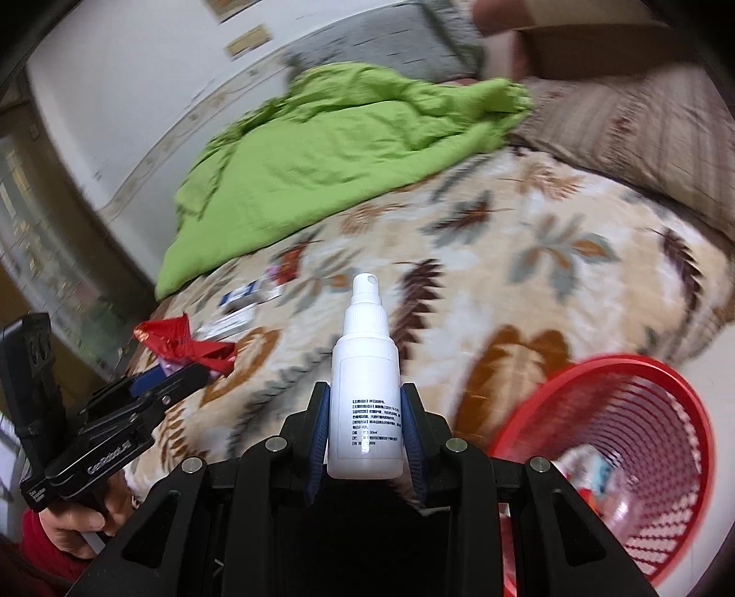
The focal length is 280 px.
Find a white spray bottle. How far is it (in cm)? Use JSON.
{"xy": [366, 434], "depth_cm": 9.9}
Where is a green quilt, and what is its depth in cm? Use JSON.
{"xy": [353, 131], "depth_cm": 65.2}
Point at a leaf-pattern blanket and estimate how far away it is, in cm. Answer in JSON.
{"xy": [517, 264], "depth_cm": 28.3}
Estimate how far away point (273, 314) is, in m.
0.453
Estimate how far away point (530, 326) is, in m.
0.230
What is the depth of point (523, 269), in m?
0.273
